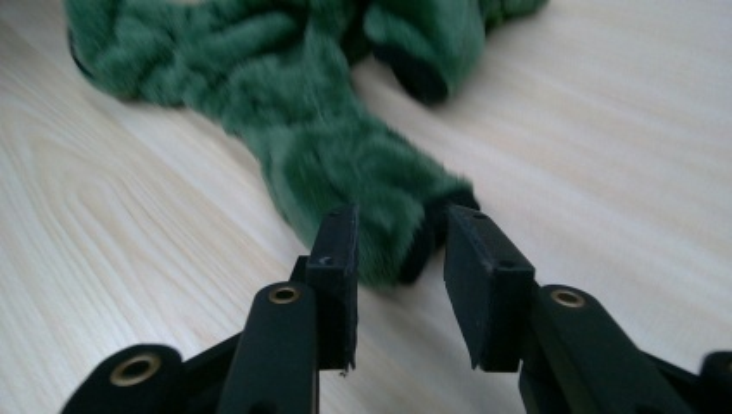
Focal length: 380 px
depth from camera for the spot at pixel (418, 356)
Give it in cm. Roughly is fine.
13 centimeters
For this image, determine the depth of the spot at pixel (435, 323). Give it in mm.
136 millimeters
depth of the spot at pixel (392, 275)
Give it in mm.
112 millimeters
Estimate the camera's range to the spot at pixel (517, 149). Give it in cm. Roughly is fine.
17 centimeters
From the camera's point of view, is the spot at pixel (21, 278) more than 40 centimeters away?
No
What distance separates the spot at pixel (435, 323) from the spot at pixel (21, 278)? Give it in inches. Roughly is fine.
7 inches
